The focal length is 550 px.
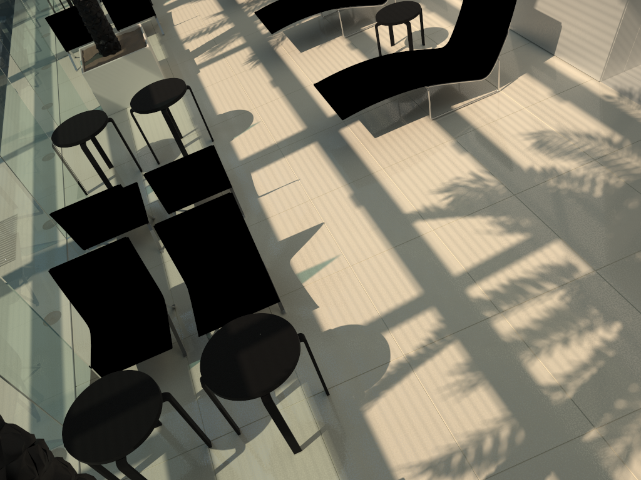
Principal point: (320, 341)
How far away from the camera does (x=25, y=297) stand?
4639 mm

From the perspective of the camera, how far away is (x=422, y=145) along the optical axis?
5.77m

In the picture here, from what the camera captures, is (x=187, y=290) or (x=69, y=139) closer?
(x=187, y=290)

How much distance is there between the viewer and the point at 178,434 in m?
4.26

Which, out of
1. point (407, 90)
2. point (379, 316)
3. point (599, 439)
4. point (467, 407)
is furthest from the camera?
point (407, 90)

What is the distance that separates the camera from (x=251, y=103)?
23.6 feet

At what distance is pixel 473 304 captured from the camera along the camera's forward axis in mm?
4343

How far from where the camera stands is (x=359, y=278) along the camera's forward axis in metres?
4.81

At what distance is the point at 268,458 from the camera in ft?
12.9

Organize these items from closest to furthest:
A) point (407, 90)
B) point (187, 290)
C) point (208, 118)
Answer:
point (187, 290), point (407, 90), point (208, 118)

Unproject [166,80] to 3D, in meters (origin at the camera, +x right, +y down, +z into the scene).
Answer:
(-1.82, -3.08, 6.42)

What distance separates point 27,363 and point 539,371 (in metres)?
3.56

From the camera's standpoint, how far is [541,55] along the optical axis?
20.6ft

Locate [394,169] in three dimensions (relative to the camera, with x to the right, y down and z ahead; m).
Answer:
(0.76, -1.77, 5.63)

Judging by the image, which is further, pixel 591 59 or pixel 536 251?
pixel 591 59

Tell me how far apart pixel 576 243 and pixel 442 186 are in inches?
55.7

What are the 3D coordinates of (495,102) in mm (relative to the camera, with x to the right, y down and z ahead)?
(1901, -2603, 5930)

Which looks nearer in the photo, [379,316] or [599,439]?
[599,439]

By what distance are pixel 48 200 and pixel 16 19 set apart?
9.83 ft

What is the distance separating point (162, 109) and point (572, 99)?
4.38m

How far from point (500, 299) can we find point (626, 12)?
333 centimetres

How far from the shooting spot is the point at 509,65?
629 cm

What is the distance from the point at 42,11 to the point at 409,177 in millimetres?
7933
